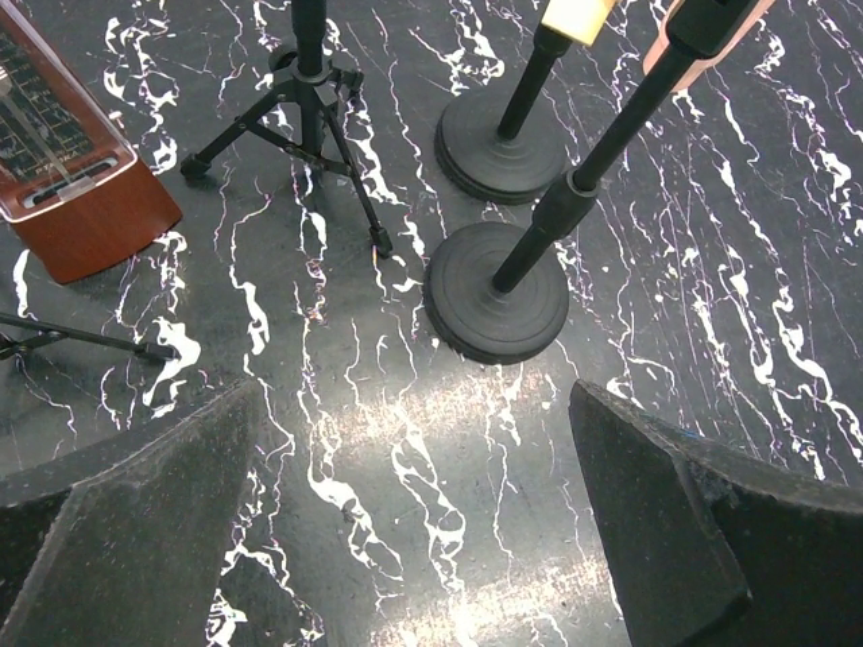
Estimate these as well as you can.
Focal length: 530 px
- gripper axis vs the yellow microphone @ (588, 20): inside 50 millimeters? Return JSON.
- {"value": false}
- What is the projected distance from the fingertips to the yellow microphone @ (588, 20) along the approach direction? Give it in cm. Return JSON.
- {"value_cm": 16.1}
